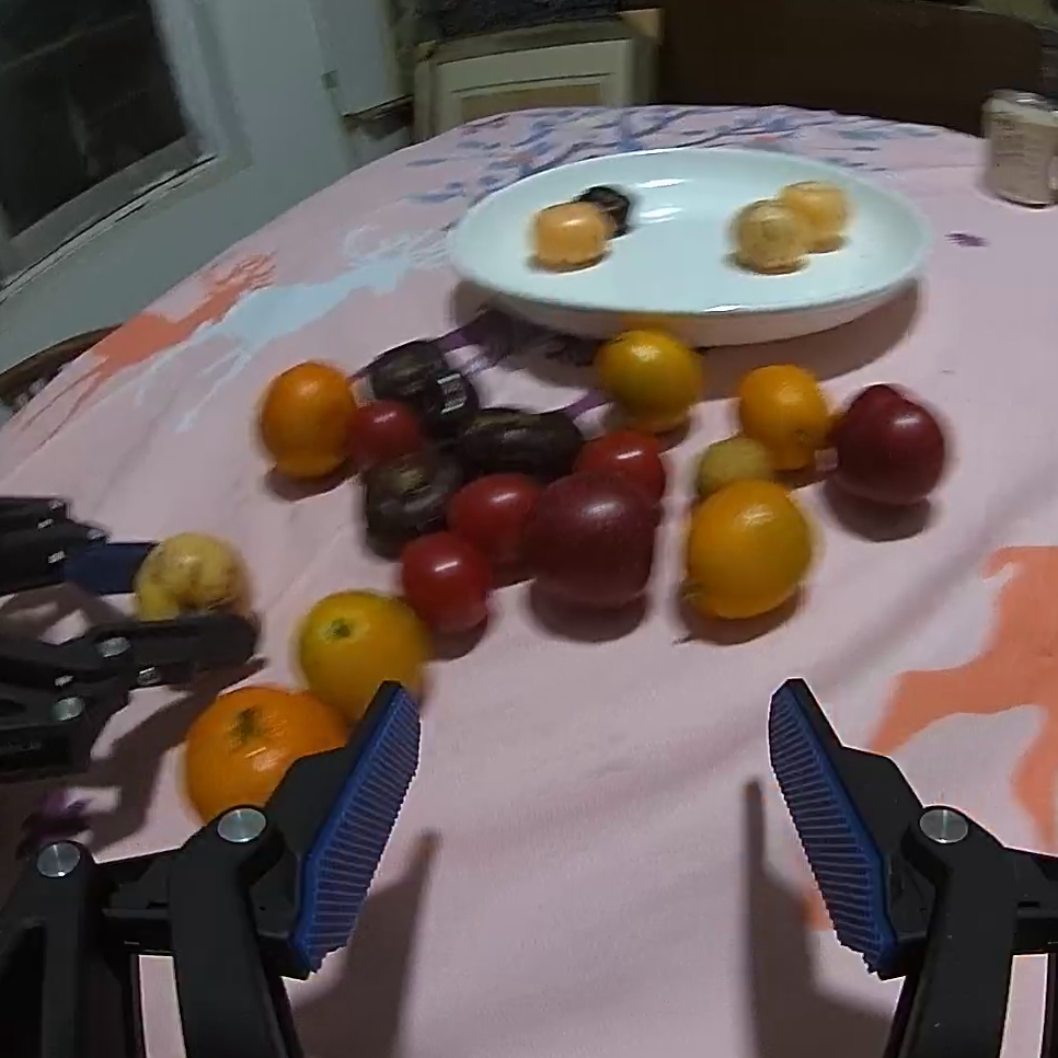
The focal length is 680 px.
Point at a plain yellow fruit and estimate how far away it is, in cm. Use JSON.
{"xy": [747, 548], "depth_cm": 17.3}
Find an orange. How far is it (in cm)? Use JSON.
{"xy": [254, 731], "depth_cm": 13.5}
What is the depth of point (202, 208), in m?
1.173
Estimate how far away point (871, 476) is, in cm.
19.7
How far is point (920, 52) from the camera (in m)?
0.989
